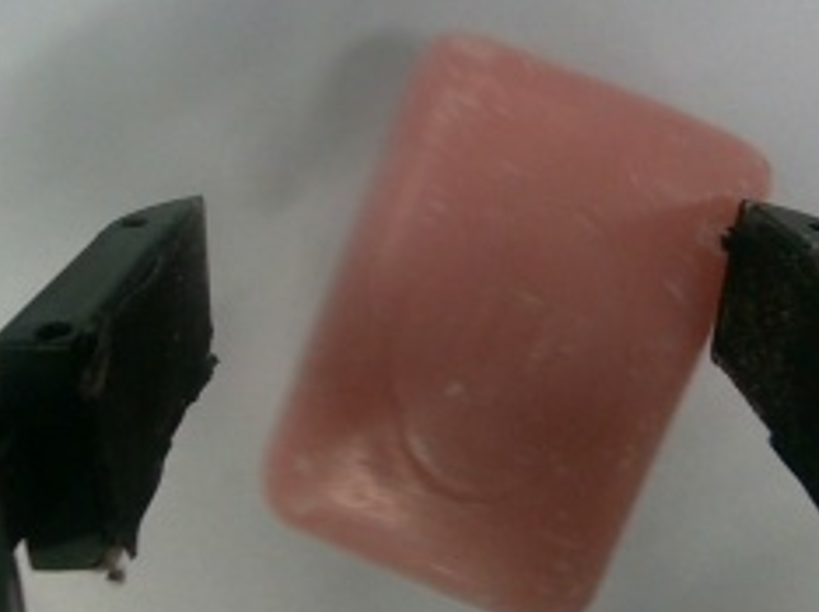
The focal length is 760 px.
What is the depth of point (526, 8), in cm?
12.9
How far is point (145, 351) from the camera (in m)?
0.08
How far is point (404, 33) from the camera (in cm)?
13.1
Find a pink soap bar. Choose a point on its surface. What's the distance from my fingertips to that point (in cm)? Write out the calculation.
Where the fingertips would meet: pixel (447, 260), depth ~ 11.2 cm
Pink soap bar: pixel (516, 326), depth ~ 10.5 cm
Forward = object depth - fingertip depth = 10.5 - 11.2 = -0.7 cm
Right of the fingertips ~ 0.9 cm
Down from the fingertips ~ 0.9 cm
Straight-line distance = sqrt(forward**2 + right**2 + down**2) = sqrt((-0.7)**2 + 0.9**2 + 0.9**2) = 1.5 cm
